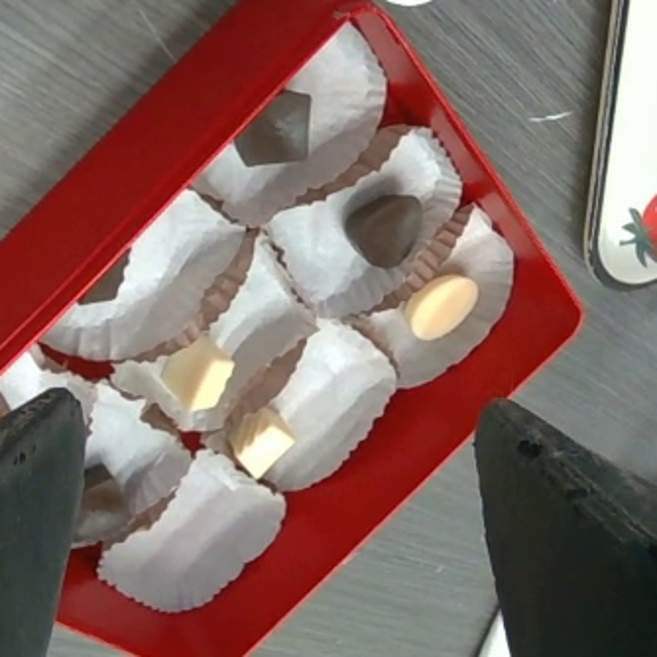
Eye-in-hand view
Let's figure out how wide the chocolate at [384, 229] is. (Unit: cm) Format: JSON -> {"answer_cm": 3}
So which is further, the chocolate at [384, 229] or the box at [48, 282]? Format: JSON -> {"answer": "chocolate"}
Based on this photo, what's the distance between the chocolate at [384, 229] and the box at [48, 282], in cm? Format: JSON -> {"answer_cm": 15}
